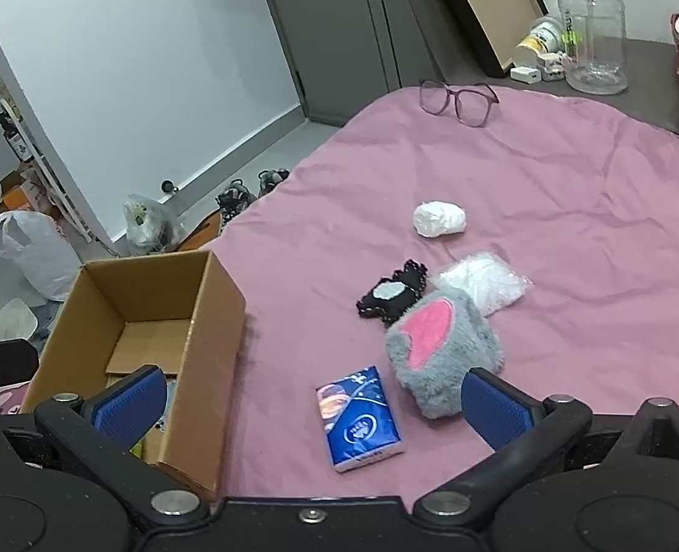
Query: Need to know the nearer one: the black plush @ (388, 296) or the point at (591, 429). Format: JSON
Result: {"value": "point at (591, 429)"}
Query: Which sits further from the lens, the pink heart @ (427, 333) or the open cardboard box @ (217, 339)? Format: JSON
Result: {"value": "open cardboard box"}
Query: distance from camera to the blue tissue pack @ (358, 419) (m)? No need to be exact. Format: JSON
Result: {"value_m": 0.33}
Query: the point at (108, 491) or the point at (459, 75) nearer to camera
Format: JSON
Result: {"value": "point at (108, 491)"}
Query: Am I right that the point at (602, 287) is closer to the camera than the point at (175, 473), or not? Format: JSON
Result: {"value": false}
Query: How far does the point at (389, 429) lie from the point of view of this shot (m)? No need to be exact. Format: JSON
Result: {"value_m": 0.32}
